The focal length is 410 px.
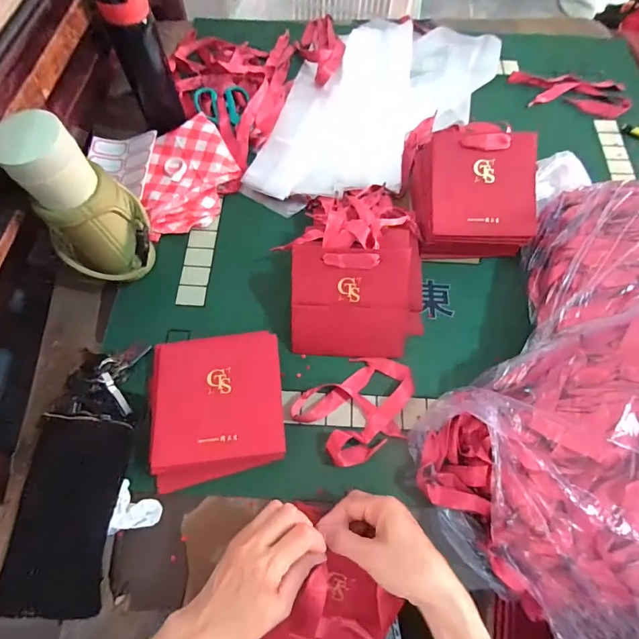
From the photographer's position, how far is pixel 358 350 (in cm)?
52.2

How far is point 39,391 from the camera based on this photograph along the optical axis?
509 mm

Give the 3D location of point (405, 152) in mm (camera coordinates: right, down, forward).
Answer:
(135, -263, 647)

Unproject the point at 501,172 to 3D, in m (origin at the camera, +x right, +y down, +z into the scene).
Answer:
(0.241, -0.195, 0.542)

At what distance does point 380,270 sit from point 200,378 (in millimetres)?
246

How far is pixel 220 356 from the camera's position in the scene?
0.49 m

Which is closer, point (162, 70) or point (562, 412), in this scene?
point (562, 412)

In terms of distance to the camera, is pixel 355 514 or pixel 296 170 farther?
pixel 296 170

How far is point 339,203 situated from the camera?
0.56 meters

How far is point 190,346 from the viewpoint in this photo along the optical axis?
19.23 inches

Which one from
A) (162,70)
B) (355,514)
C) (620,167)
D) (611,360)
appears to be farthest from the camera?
(620,167)

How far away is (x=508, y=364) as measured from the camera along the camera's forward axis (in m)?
0.45

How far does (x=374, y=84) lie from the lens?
722mm

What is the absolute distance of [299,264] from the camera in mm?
490

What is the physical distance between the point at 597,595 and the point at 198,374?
0.44 meters

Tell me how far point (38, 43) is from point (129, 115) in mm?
283

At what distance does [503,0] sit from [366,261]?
1.87m

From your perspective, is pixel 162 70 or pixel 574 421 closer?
pixel 574 421

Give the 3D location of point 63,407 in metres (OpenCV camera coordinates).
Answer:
(-0.306, 0.105, 0.490)

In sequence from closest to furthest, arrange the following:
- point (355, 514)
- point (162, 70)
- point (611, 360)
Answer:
point (355, 514)
point (611, 360)
point (162, 70)

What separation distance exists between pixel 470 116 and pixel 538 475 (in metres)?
0.59

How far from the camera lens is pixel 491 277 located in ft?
1.90

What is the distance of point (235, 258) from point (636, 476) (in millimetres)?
517
